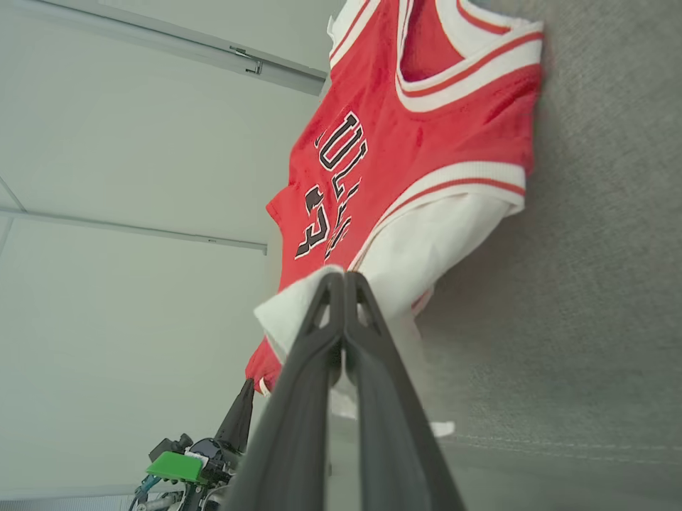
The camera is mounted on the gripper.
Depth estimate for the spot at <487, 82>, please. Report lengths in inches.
5.6 in
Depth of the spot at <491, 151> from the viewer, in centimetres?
12.9 cm
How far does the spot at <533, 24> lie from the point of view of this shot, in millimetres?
129 mm
